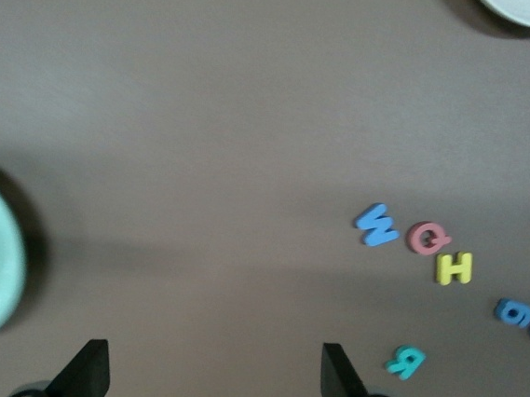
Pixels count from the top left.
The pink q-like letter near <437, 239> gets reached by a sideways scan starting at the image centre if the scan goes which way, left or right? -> right
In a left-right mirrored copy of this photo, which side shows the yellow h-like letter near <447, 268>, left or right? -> left
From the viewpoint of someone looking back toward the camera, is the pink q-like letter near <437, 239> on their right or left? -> left
